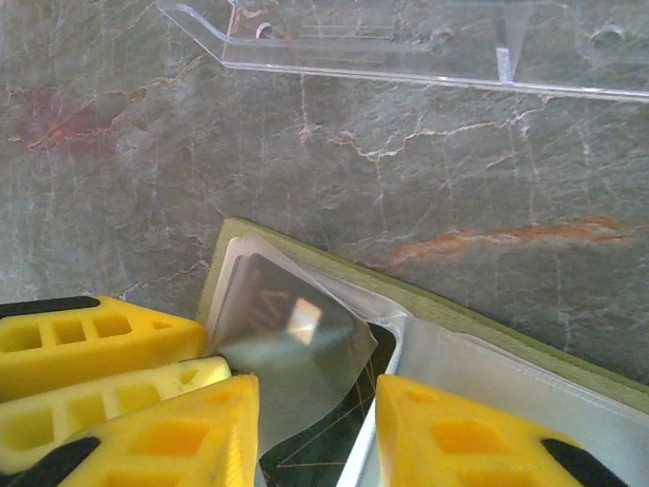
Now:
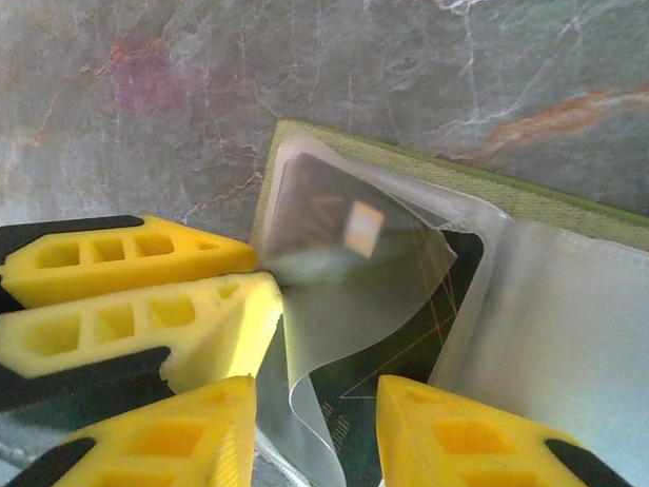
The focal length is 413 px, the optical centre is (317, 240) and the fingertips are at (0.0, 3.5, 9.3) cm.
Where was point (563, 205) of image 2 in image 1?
[445, 308]
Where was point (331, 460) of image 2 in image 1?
out of view
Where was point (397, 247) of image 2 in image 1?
[331, 337]
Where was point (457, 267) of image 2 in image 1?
[375, 353]
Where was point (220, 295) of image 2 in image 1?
[182, 381]
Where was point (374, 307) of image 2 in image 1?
[312, 388]
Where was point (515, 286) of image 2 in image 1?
[416, 367]
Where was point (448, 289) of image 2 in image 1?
[369, 371]
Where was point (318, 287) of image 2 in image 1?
[265, 371]
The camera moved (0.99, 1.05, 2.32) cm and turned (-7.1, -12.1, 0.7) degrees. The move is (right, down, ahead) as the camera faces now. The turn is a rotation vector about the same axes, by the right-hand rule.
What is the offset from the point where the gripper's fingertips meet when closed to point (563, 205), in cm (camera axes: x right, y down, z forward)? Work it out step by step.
Match in image 1: (445, 308)
Lens distortion: small
With the camera's turn undone = (445, 308) rotated by (7.1, 12.1, -0.7) degrees = (547, 258)
Parallax in y = 258 - 205 = 53 px
Pixels from centre = 258 - 240 = 18 px
Depth = (focal length * move down - pixels from centre * move ahead) / parallax = (413 * 1.05 - 18 * 2.32) / 53 = (433.65 - 41.76) / 53 = 391.89 / 53 = 7.4 cm
Right of the camera = (x - centre x) * depth / focal length = (563 - 317) * 7.4 / 413 = 4.4 cm
Down from the camera = (y - centre y) * depth / focal length = (205 - 240) * 7.4 / 413 = -0.6 cm
Offset = (right, down, depth) - fingertips = (4.4, -0.6, 7.4) - (0.0, 3.5, 9.3) = (4.4, -4.1, -1.9) cm
Is that point where the fingertips would close? no
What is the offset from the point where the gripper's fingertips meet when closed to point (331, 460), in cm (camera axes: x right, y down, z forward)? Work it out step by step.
Match in image 1: out of view, so can't triangulate
Estimated depth: about 11.4 cm
Right of the camera = (x - centre x) * depth / focal length = (331 - 317) * 11.4 / 413 = 0.4 cm
Down from the camera = (y - centre y) * depth / focal length = (460 - 240) * 11.4 / 413 = 6.1 cm
Offset = (right, down, depth) - fingertips = (0.4, 6.1, 11.4) - (0.0, 3.5, 9.3) = (0.4, 2.6, 2.1) cm
Is that point where the fingertips would close? no
